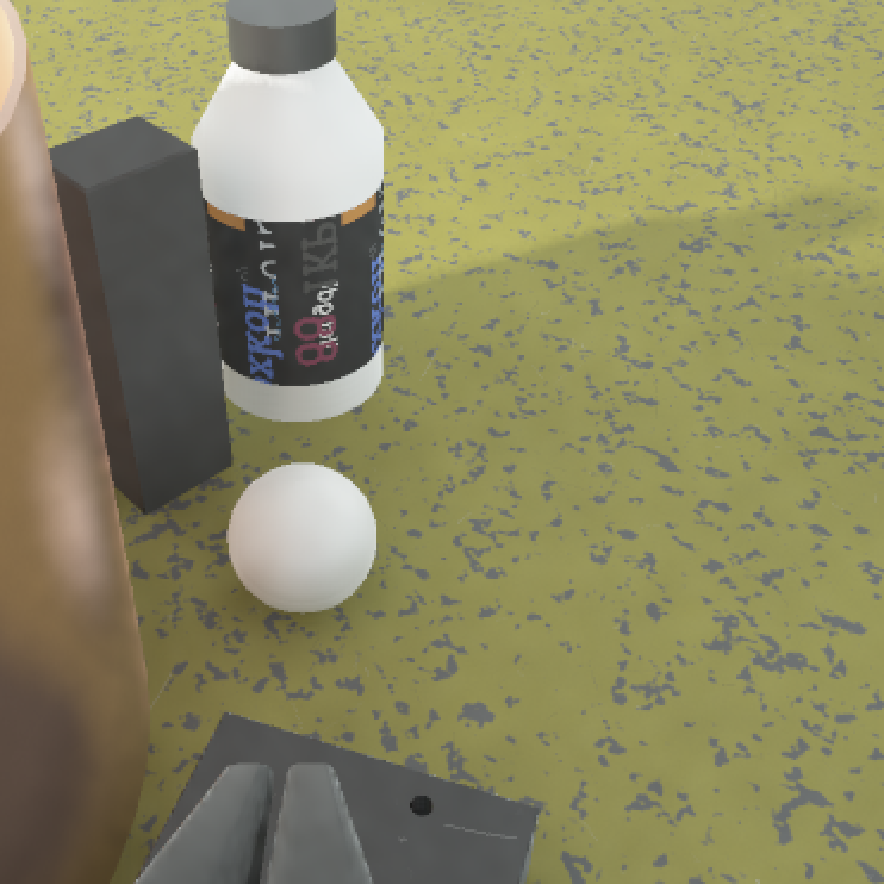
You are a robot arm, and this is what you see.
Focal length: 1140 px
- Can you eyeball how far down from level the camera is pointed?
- 41°
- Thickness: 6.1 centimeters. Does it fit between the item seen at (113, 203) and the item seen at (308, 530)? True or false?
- false
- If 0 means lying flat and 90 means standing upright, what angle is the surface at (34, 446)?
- 89°
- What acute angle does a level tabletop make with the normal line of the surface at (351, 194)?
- 0°
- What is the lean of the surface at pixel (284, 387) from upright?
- 1°
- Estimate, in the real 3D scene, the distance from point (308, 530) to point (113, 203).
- 9.3 centimeters
